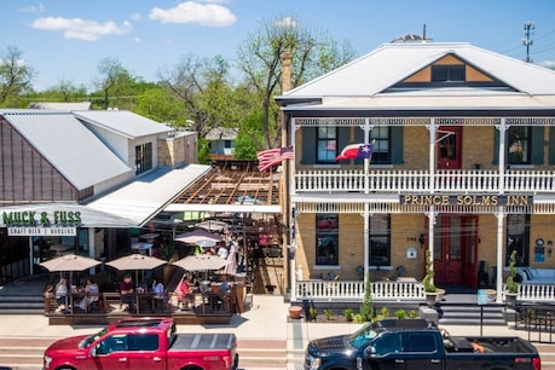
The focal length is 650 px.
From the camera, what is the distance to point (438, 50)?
1124 inches

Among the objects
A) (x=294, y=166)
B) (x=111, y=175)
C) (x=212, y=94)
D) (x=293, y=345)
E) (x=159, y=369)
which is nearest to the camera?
(x=159, y=369)

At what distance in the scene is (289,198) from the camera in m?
25.3

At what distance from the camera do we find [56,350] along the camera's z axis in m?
16.6

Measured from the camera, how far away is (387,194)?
75.3 ft

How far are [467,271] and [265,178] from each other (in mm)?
20352

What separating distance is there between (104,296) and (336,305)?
7.99 m

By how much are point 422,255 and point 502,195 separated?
3779 mm

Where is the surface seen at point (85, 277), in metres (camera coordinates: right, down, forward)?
(-7.14, 3.44, 24.00)

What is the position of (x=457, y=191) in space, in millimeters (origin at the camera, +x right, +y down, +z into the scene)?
(6255, 227, 22947)

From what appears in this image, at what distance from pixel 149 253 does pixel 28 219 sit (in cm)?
607

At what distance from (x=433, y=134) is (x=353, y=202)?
3568 millimetres

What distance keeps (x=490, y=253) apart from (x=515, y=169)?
3211 mm

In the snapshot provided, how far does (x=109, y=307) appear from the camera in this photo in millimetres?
22441

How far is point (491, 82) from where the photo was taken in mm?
25073

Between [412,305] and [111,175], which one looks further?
[111,175]

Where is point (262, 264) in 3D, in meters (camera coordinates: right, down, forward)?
(-0.69, 3.73, 30.80)

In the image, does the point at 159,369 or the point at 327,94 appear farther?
the point at 327,94

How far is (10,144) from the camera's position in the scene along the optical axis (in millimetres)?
24106

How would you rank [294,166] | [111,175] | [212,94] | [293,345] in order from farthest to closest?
[212,94] > [111,175] > [294,166] > [293,345]

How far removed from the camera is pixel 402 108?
2238 cm

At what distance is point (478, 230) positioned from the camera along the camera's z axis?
24.5 meters

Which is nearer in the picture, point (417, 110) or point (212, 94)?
point (417, 110)
